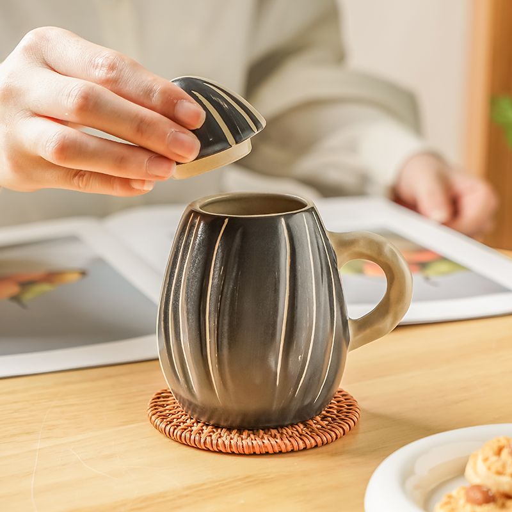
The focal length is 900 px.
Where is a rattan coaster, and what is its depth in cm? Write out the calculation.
Location: (259, 437)
Edges: (152, 424), (351, 427)
Size in pixels = sqrt((351 - 152)^2 + (427 - 424)^2) = 199 px
Physical size: about 9.5 cm
Depth = focal length * physical size / size in pixels = 900 * 9.5 / 199 = 43.0 cm
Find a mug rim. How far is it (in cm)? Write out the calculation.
Location: (251, 194)
Edges: (189, 205), (313, 203)
Size in pixels = sqrt((313 - 189)^2 + (205 - 203)^2) = 124 px
Physical size: about 6.1 cm
Depth = focal length * physical size / size in pixels = 900 * 6.1 / 124 = 44.3 cm
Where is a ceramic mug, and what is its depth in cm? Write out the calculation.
Location: (265, 308)
Edges: (182, 406), (355, 232)
Size in pixels = sqrt((355 - 182)^2 + (406 - 232)^2) = 245 px
Physical size: about 11.3 cm
Depth = focal length * physical size / size in pixels = 900 * 11.3 / 245 = 41.5 cm
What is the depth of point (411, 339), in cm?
55.1
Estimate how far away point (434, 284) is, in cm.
63.9
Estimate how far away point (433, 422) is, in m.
0.45
